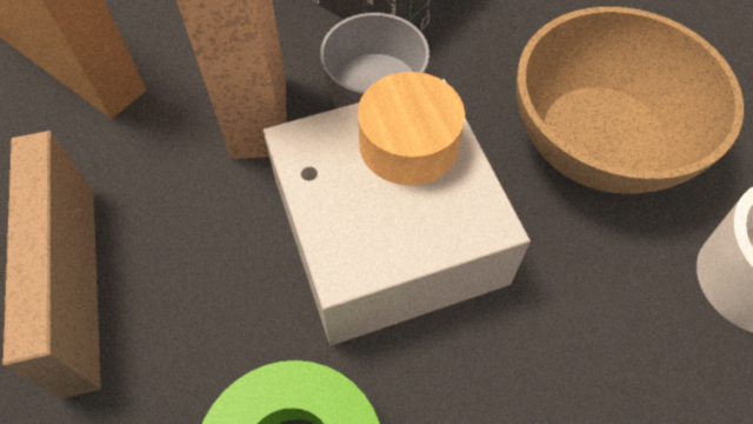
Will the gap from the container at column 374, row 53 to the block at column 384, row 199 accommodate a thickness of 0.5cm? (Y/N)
Y
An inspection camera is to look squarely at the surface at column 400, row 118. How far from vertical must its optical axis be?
About 0°
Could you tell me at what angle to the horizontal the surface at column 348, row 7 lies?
About 90°
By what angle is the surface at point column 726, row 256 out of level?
About 87°
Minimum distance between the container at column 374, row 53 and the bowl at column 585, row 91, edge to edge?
About 4.2cm
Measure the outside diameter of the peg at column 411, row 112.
About 4.0cm
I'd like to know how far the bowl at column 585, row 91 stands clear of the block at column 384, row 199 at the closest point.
About 2.6cm
